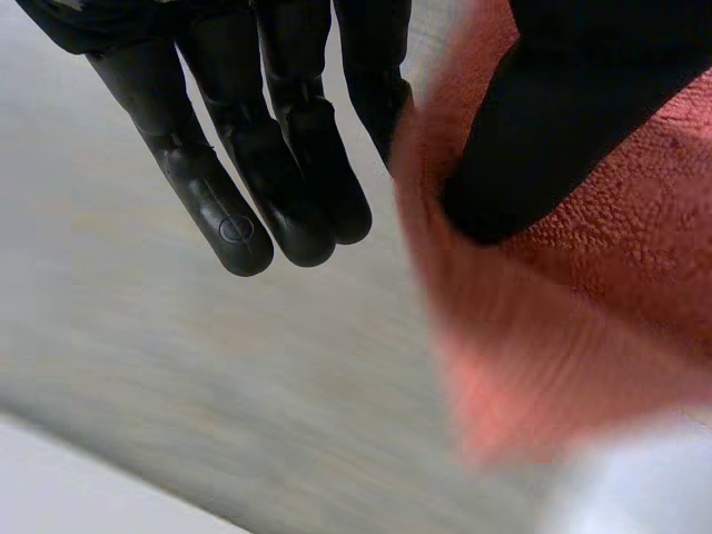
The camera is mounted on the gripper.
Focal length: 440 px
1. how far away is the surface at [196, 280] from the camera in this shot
47.1 centimetres
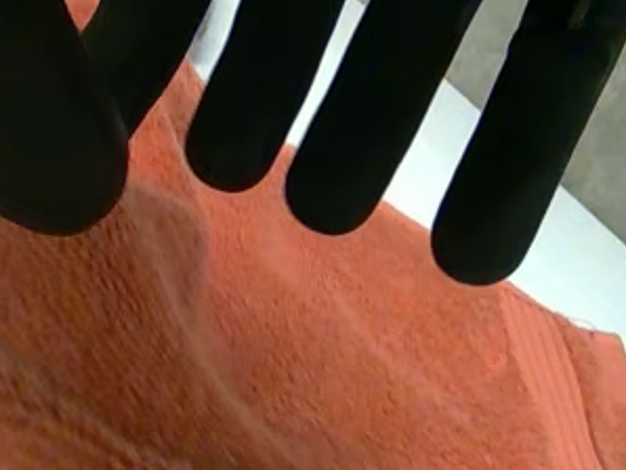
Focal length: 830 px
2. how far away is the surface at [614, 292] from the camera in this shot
54.1 centimetres
